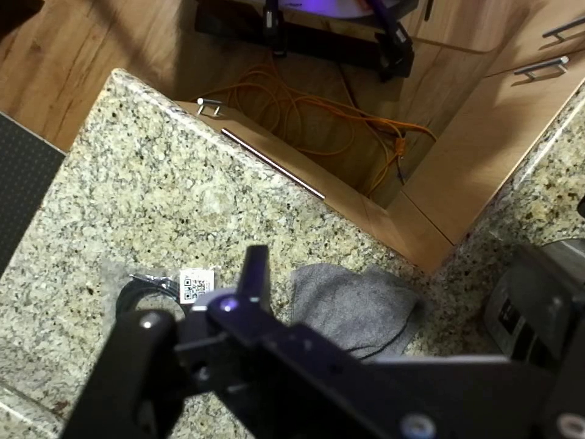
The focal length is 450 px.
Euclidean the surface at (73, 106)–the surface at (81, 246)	1028 millimeters
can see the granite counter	yes
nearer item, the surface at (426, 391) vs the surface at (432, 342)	the surface at (426, 391)
